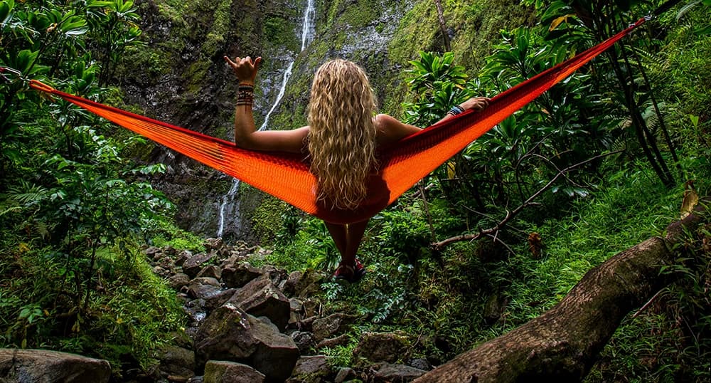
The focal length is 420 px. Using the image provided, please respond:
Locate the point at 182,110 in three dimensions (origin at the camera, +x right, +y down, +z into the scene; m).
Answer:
(-3.47, -1.62, 8.37)

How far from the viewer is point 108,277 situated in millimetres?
2258

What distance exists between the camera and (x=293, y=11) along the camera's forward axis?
10.6 m

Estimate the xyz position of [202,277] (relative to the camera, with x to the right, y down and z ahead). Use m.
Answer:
(-1.37, 0.77, 3.71)

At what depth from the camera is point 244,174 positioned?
5.18 feet

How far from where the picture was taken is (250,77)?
4.65ft

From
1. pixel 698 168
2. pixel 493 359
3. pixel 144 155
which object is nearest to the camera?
pixel 493 359

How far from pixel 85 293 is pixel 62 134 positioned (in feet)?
2.60

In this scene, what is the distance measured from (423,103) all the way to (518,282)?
107 centimetres

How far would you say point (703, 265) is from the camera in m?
1.11

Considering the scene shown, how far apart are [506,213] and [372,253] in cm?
108

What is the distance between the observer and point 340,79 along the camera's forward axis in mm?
1481

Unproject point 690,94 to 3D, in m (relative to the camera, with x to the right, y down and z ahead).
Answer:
(1.30, -0.38, 1.62)

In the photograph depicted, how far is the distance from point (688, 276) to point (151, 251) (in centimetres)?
498

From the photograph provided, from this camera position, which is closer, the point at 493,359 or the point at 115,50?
the point at 493,359

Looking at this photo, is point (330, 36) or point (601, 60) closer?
point (601, 60)

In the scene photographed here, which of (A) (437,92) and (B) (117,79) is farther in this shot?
(B) (117,79)

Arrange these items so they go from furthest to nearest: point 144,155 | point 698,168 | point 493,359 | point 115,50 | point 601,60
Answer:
point 144,155
point 115,50
point 601,60
point 698,168
point 493,359

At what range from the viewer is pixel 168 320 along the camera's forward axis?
7.79 ft

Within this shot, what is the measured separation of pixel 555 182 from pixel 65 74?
2.63 m

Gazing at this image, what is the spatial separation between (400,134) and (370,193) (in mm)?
258

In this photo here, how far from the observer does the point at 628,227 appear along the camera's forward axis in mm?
1618

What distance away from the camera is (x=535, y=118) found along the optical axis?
2096mm
